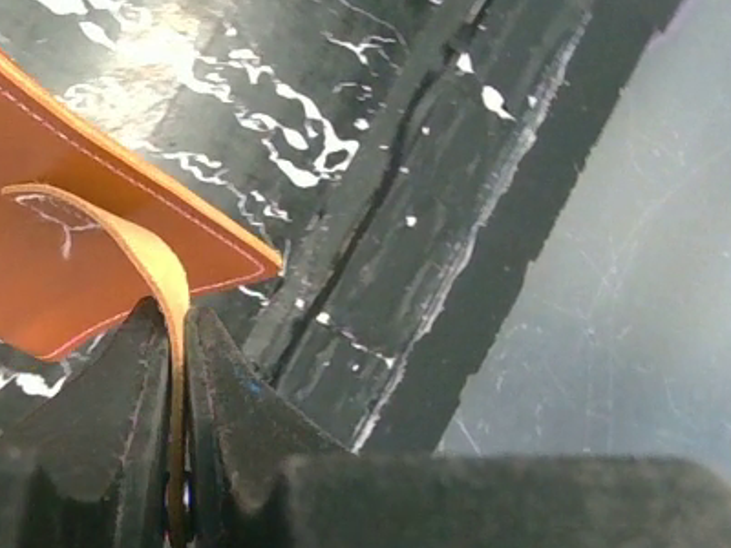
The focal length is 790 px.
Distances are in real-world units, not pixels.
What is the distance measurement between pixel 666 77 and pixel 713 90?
0.050m

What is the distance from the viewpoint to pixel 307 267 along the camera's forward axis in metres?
0.439

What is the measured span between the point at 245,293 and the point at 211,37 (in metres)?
0.133

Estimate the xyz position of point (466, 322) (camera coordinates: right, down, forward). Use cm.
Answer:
(5.8, 2.9, 50.6)

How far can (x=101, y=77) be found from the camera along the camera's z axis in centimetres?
35.3

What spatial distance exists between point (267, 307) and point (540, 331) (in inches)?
7.82

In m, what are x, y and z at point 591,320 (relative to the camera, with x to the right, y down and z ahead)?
(0.144, 0.030, 0.570)

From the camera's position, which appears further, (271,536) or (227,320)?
(227,320)

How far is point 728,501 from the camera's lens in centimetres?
3.8

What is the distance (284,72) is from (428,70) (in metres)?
0.095

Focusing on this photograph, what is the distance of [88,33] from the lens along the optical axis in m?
0.347

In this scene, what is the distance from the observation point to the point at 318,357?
45.3cm

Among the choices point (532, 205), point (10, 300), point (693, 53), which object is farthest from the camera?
point (693, 53)

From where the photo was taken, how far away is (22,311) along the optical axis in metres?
0.163

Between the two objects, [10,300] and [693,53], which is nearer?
[10,300]

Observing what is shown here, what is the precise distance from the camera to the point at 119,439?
0.080m

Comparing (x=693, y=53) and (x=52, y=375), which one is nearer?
(x=52, y=375)

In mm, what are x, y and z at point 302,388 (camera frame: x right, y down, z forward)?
(-37, 64, 450)

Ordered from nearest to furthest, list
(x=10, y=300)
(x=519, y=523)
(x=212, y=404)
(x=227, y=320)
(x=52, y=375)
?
(x=519, y=523), (x=212, y=404), (x=10, y=300), (x=52, y=375), (x=227, y=320)

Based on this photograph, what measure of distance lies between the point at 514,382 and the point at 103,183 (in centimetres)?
43.4

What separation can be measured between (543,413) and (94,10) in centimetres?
38.3

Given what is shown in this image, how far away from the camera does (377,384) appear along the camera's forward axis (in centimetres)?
47.7

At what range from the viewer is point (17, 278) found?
6.01 inches
